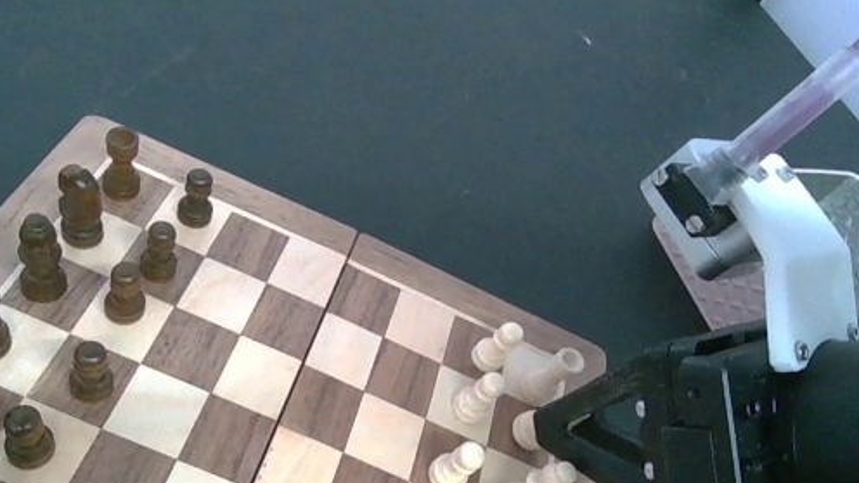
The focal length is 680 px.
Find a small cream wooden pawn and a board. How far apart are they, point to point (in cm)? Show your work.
Small cream wooden pawn: pixel (489, 354), depth ~ 31.2 cm
Board: pixel (288, 312), depth ~ 30.1 cm
Gap in the image plane ~ 9.3 cm
Depth gap = 31.2 - 30.1 = 1.1 cm
Total distance = sqrt(gap in the image plane**2 + depth gap**2) = sqrt(9.3**2 + 1.1**2) = 9.4 cm
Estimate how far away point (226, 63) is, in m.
0.41
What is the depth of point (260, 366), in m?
0.28
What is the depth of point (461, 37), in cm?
51.3
